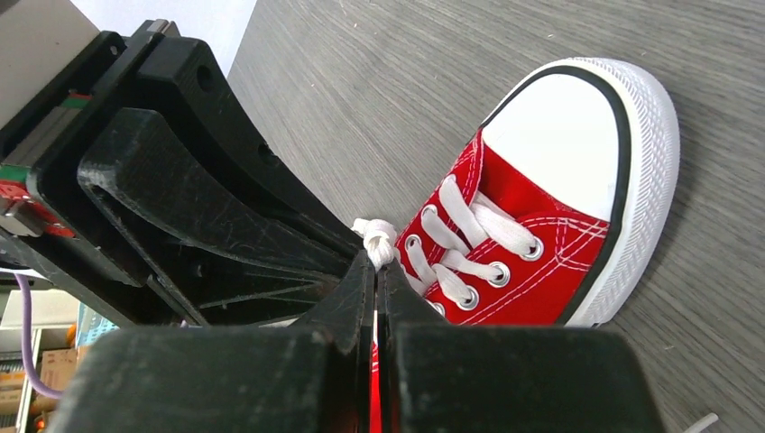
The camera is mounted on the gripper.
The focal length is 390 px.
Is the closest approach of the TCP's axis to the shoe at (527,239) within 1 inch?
no
